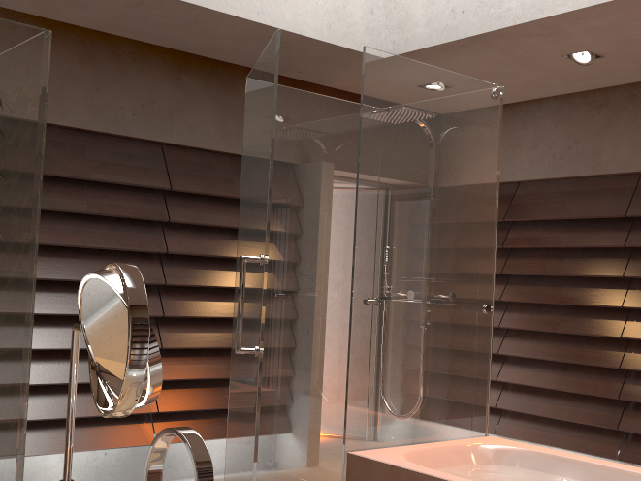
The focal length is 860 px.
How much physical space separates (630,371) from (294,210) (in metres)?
2.42

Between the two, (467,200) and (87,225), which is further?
(87,225)

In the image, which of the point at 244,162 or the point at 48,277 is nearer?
the point at 244,162

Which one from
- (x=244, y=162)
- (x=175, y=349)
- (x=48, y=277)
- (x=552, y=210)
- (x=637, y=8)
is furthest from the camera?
(x=552, y=210)

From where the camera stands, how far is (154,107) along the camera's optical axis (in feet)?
17.1

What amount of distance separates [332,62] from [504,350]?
2.37 meters

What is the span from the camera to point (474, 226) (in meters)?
4.05

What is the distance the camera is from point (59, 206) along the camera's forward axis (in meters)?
4.79

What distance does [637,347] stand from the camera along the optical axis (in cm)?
522

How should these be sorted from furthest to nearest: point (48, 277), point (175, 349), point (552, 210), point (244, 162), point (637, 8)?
point (552, 210)
point (175, 349)
point (48, 277)
point (244, 162)
point (637, 8)

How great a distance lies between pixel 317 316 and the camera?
458cm

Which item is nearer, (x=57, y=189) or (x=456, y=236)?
(x=456, y=236)

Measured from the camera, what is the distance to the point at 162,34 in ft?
15.5

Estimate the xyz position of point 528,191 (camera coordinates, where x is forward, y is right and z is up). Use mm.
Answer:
(6055, 1476, 348)

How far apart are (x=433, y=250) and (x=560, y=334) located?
2218 millimetres

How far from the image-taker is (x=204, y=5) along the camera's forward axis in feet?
13.8

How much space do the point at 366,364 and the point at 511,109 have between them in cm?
318

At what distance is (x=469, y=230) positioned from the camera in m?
4.03

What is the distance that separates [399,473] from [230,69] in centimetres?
313

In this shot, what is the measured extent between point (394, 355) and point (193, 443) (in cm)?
256

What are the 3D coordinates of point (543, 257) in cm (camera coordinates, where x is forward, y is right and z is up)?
(584, 153, -12)

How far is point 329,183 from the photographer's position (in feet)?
15.2

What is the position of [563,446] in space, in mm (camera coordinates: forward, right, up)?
(5518, 1589, -1345)
